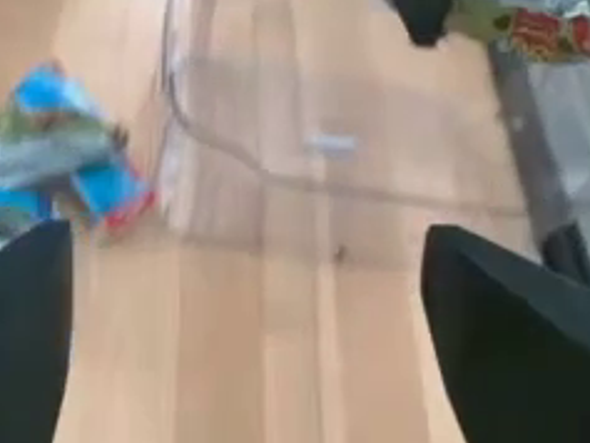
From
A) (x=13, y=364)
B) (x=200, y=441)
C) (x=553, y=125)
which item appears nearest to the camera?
(x=13, y=364)

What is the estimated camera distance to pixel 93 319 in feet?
1.409

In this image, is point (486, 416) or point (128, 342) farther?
point (128, 342)

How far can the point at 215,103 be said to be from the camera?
0.540 metres

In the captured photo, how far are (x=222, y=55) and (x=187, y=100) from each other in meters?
0.054

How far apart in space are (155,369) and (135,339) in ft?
0.062

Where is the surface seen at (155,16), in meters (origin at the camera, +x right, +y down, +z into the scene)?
(-0.099, -0.146, 0.562)

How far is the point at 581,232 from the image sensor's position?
0.589m

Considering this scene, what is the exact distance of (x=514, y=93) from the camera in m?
0.634

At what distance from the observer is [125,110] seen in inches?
20.10

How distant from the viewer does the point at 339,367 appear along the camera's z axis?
47.0 centimetres

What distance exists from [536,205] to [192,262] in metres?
0.254

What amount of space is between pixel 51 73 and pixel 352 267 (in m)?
0.218

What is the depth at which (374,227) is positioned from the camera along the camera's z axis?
20.87 inches

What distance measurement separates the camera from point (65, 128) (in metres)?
0.445

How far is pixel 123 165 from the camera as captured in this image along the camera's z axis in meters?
0.461

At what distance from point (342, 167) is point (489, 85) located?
0.542ft

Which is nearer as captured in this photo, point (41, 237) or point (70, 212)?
point (41, 237)

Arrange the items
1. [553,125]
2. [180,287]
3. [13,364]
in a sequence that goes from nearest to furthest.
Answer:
[13,364], [180,287], [553,125]

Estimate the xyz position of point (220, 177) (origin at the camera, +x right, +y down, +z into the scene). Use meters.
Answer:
(-0.048, -0.027, 0.508)

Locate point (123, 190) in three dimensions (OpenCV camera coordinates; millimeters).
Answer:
(-98, -17, 454)

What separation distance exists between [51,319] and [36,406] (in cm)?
1.0
